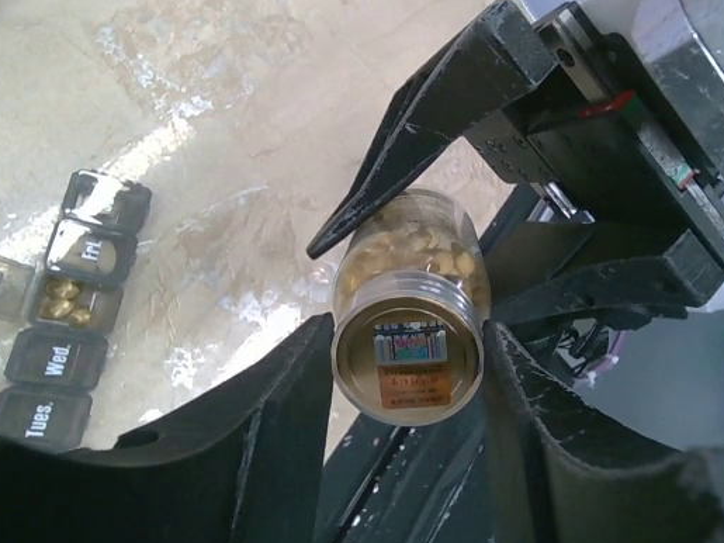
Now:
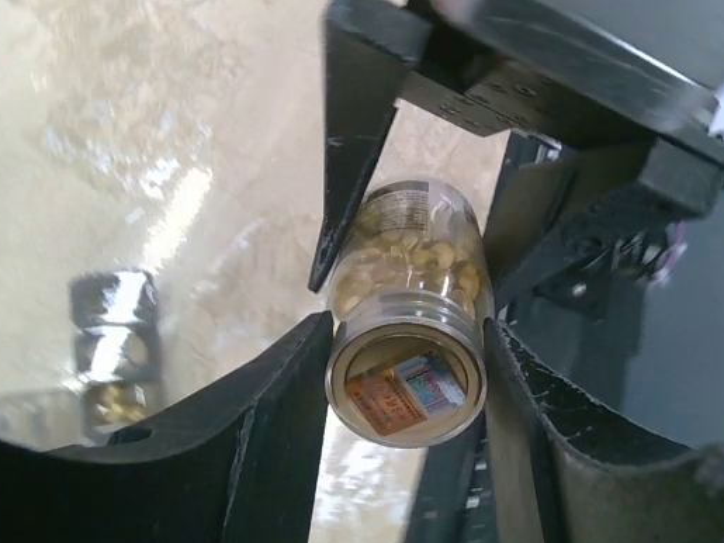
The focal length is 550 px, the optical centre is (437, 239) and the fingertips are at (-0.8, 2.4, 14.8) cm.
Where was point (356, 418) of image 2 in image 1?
[358, 392]
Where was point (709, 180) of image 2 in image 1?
[713, 277]
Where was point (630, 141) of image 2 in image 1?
[657, 225]
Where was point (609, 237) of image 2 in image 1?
[603, 300]
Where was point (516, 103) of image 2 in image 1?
[573, 159]
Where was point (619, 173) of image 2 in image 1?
[641, 247]
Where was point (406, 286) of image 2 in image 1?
[425, 271]
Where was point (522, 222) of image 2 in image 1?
[522, 264]
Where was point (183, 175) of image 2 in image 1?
[212, 117]
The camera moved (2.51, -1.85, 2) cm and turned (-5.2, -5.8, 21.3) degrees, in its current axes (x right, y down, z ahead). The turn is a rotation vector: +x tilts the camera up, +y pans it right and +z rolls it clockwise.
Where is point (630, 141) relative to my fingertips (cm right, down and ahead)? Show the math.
Same point in image 1: (657, 225)
Lens distortion: small
Without the rotation = (657, 225) rotated by (5.2, 5.8, -21.3) degrees = (696, 79)
Shift in x = 696 − 630 = 66 px
Pixels from centre = 696 − 437 = 259 px
Depth = (focal length × move right − pixels from centre × move ahead) / shift = (550 × 2.51 − 259 × 2) / 66 = (1380.5 − 518) / 66 = 862.5 / 66 = 13.1 cm
Right of the camera = (x − centre x) × depth / focal length = (630 − 437) × 13.1 / 550 = 4.6 cm
Down from the camera = (y − centre y) × depth / focal length = (141 − 239) × 13.1 / 550 = -2.3 cm
Offset = (right, down, depth) − fingertips = (4.6, -2.3, 13.1) − (-0.8, 2.4, 14.8) = (5.4, -4.7, -1.7) cm
Between the fingers? no
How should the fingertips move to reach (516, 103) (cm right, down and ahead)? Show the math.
Same point in image 1: (573, 159)
Lens distortion: small
Without the rotation = (573, 159) rotated by (5.2, 5.8, -21.3) degrees = (586, 48)
Shift in x = 586 − 516 = 70 px
Pixels from centre = 586 − 437 = 149 px
Depth = (focal length × move right − pixels from centre × move ahead) / shift = (550 × 2.51 − 149 × 2) / 70 = (1380.5 − 298) / 70 = 1082.5 / 70 = 15.5 cm
Right of the camera = (x − centre x) × depth / focal length = (516 − 437) × 15.5 / 550 = 2.2 cm
Down from the camera = (y − centre y) × depth / focal length = (103 − 239) × 15.5 / 550 = -3.8 cm
Offset = (right, down, depth) − fingertips = (2.2, -3.8, 15.5) − (-0.8, 2.4, 14.8) = (3.0, -6.2, 0.7) cm
Between the fingers? no
